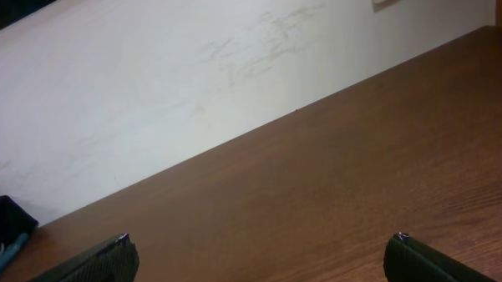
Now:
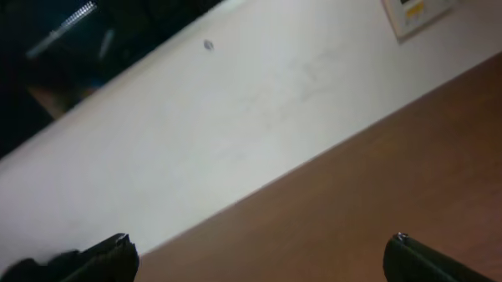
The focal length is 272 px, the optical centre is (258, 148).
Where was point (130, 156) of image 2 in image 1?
[75, 99]
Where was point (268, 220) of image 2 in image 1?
[224, 179]
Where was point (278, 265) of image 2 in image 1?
[230, 222]
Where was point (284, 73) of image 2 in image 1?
[255, 26]
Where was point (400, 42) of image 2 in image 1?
[375, 11]
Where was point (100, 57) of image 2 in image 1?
out of view
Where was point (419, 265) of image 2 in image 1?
on the gripper
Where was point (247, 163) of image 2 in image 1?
[207, 119]
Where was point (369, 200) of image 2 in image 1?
[326, 164]
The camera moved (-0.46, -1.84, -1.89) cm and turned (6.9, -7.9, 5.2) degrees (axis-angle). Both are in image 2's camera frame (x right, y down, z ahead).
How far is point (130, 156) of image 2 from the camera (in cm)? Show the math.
Match in image 1: (75, 99)
Lens distortion: small
Corrected for the turn = (75, 99) rotated by (-6.9, 7.9, -5.2) degrees = (125, 148)
Parallax in y = 148 − 156 = -8 px, too small to triangulate
Depth ≈ 62.9 cm
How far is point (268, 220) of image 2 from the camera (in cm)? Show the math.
Match in image 1: (224, 179)
Lens distortion: small
Corrected for the turn = (224, 179) rotated by (-6.9, 7.9, -5.2) degrees = (266, 214)
Parallax in y = 214 − 220 = -6 px, too small to triangulate
Depth ≈ 51.9 cm
